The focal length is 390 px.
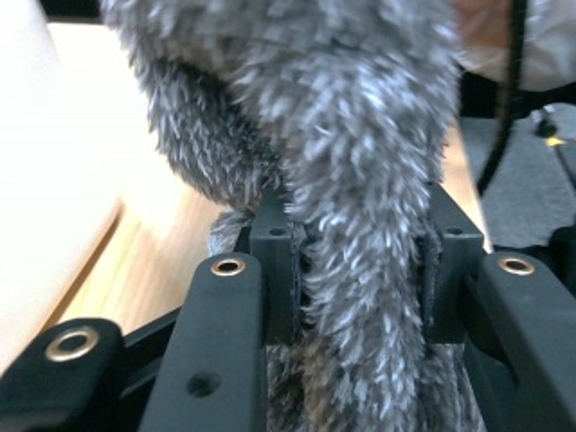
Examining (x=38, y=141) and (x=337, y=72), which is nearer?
(x=337, y=72)

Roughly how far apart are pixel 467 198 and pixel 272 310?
0.674ft

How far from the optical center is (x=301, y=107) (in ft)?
0.274

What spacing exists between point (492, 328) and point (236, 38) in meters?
0.078

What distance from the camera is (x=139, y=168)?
0.925 ft

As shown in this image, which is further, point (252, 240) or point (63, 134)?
point (63, 134)

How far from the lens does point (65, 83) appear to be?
190 mm

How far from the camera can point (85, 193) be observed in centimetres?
21.3

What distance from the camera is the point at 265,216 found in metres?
0.088

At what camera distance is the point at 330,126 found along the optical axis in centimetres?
8.1

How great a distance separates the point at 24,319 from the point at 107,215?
0.226 feet

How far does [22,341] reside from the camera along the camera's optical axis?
0.187 meters

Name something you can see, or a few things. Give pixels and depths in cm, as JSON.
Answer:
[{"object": "white bin", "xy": [2, 180], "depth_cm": 16.6}]

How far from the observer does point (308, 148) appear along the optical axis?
0.083 meters

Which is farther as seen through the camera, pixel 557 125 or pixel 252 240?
pixel 557 125

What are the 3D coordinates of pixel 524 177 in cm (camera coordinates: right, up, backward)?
(73.5, 12.0, -114.8)

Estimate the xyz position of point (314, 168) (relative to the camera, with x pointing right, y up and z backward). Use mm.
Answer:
(6, 10, -83)
